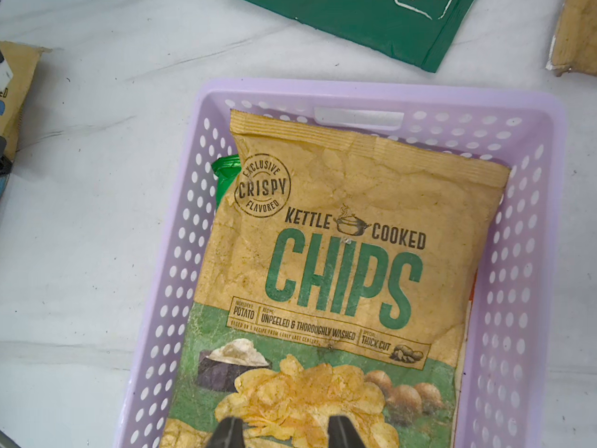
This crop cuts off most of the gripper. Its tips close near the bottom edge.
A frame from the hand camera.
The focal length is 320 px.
Input: What's the left-right separation from the fingertips to the green bag at (225,170)? [centimeters] Roughly is fine.
Output: Left by 5cm
Input: Please report the up or down distance, in the wrist camera image, between the gripper's pointing line and the green bag at (225,170). [centimeters] Roughly is fine.
Output: Up by 3cm
Input: Is the tan green-lettered chips bag at (334,283) on the left or right of the gripper as seen in the photo?
Output: Right
